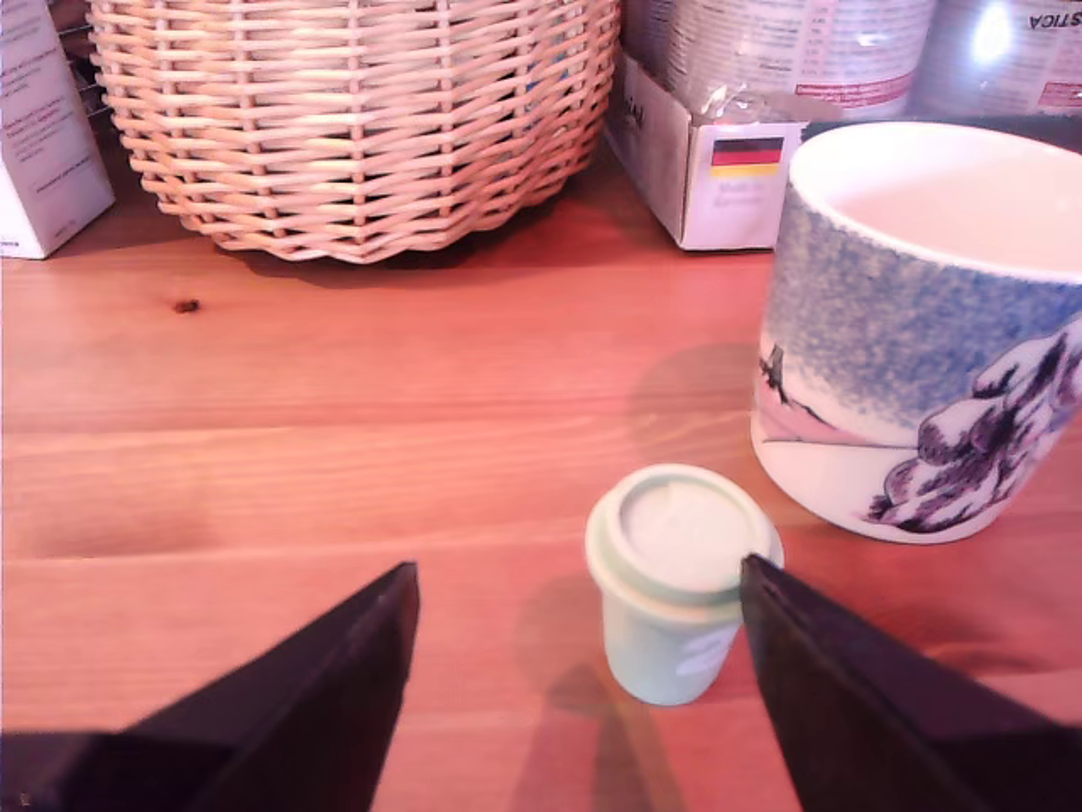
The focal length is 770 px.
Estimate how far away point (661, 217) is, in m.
0.338
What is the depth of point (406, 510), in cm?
20.4
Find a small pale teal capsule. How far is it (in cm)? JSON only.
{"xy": [677, 584], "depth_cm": 13.0}
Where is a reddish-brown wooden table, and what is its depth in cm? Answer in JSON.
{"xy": [338, 440], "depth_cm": 22.6}
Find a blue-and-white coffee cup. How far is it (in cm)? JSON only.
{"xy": [922, 339], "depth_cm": 15.9}
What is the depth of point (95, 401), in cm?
23.9
